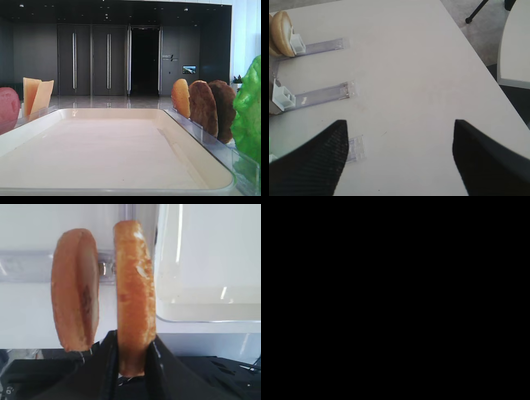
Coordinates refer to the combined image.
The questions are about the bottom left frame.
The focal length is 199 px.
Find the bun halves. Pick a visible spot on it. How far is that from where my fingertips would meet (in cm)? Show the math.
Where the fingertips would meet: pixel (132, 339), depth ≈ 12.1 cm
Bun halves: pixel (134, 295), depth ≈ 8.7 cm
Ahead = object depth - fingertip depth = 8.7 - 12.1 = -3.4 cm
Right of the fingertips ≈ 0.0 cm
Down from the fingertips ≈ -2.7 cm
Total distance = √(ahead² + right² + down²) = √((-3.4)² + 0.0² + (-2.7)²) = 4.3 cm
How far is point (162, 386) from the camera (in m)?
0.068
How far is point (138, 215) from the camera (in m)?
0.185
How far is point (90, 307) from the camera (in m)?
0.145
